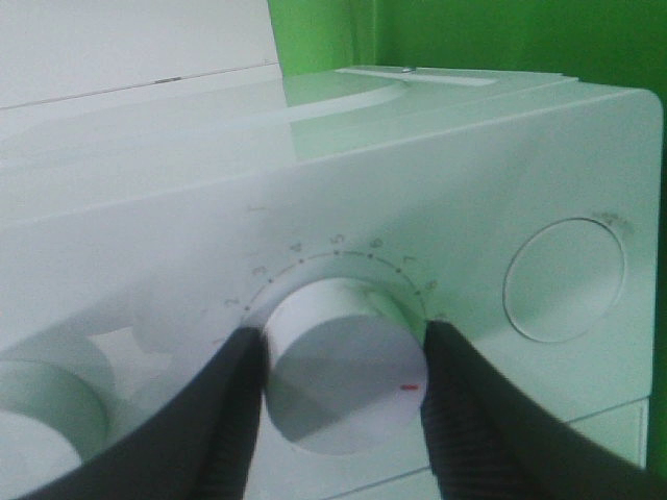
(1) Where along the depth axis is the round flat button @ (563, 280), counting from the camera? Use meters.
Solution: The depth is 0.131 meters.
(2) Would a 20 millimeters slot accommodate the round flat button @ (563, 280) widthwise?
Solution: Nope.
